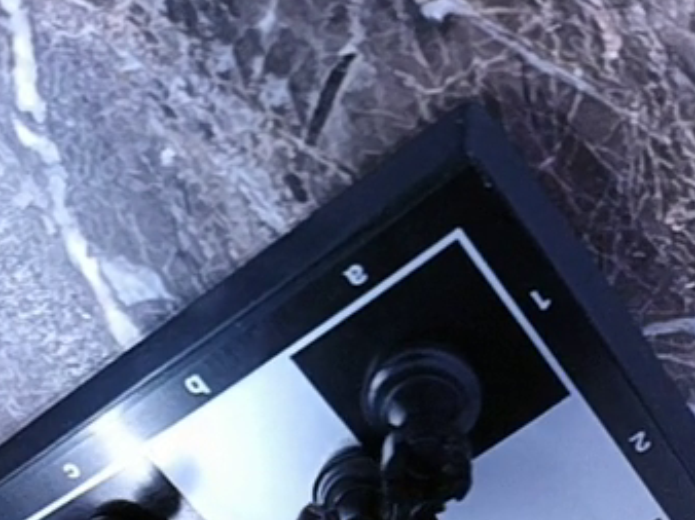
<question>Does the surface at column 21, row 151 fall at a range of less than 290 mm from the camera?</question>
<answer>yes</answer>
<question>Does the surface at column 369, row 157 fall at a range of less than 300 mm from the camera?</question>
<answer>yes</answer>
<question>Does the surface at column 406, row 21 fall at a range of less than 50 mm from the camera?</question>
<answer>no</answer>
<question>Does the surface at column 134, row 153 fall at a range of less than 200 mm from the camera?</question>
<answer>yes</answer>
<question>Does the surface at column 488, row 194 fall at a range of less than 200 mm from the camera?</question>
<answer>yes</answer>
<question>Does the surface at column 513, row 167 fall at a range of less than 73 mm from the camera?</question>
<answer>no</answer>
